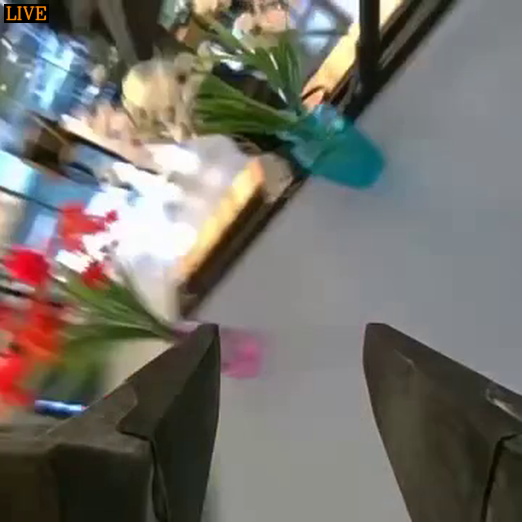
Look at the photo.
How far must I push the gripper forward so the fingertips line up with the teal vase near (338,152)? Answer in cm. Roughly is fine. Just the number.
43
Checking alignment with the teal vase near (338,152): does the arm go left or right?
right
